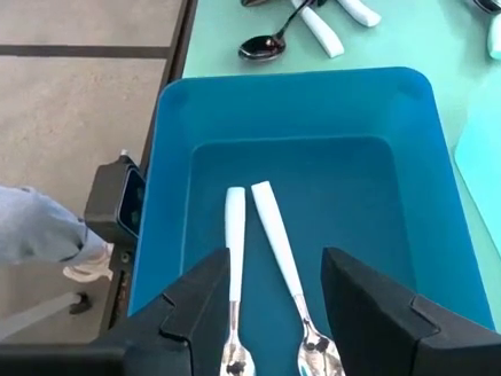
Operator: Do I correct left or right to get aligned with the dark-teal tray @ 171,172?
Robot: Left.
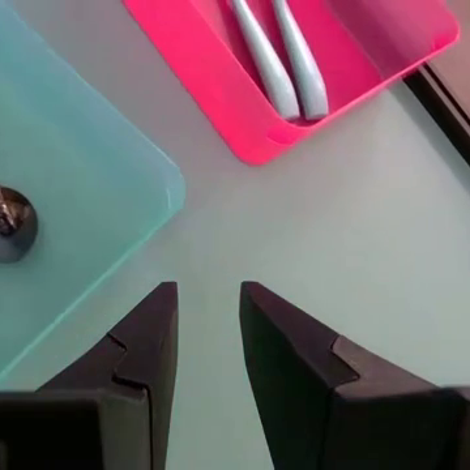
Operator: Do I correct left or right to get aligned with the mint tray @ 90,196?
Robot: Left.
